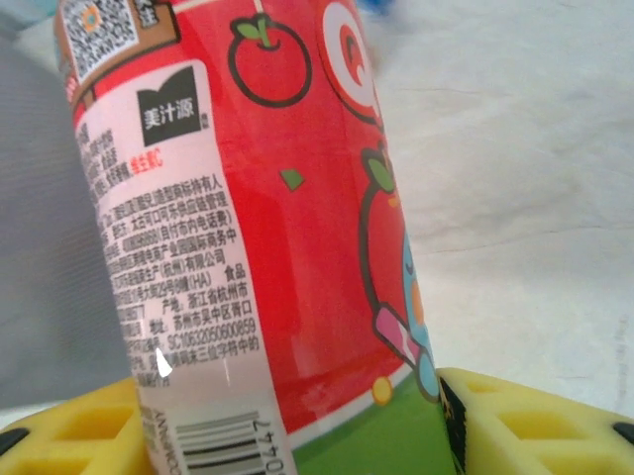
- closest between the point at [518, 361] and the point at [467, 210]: point at [518, 361]
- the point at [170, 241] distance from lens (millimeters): 54
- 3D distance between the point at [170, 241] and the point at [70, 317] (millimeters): 193
